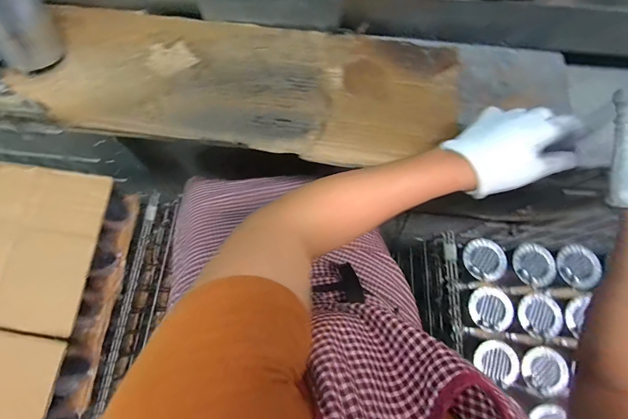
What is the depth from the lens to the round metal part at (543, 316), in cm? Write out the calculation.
Edge pixels: (517, 315), (563, 315)
True span across the line of sight: about 9.4 cm
Apparent span = 563 - 517 = 46 px
Focal length: about 340 px
Depth = focal length * true span / apparent span = 340 * 9.4 / 46 = 69.5 cm
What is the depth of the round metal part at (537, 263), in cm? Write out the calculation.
Edge pixels: (534, 243), (534, 288)
True span across the line of sight: about 9.6 cm
Apparent span = 288 - 243 = 45 px
Depth = focal length * true span / apparent span = 340 * 9.6 / 45 = 72.5 cm
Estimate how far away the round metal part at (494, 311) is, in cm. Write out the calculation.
Edge pixels: (468, 309), (514, 309)
True span across the line of sight: about 9.6 cm
Apparent span = 514 - 468 = 46 px
Depth = focal length * true span / apparent span = 340 * 9.6 / 46 = 71.0 cm
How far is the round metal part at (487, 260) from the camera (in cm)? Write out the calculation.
Edge pixels: (462, 260), (507, 260)
True span across the line of sight: about 9.7 cm
Apparent span = 507 - 462 = 45 px
Depth = focal length * true span / apparent span = 340 * 9.7 / 45 = 73.3 cm
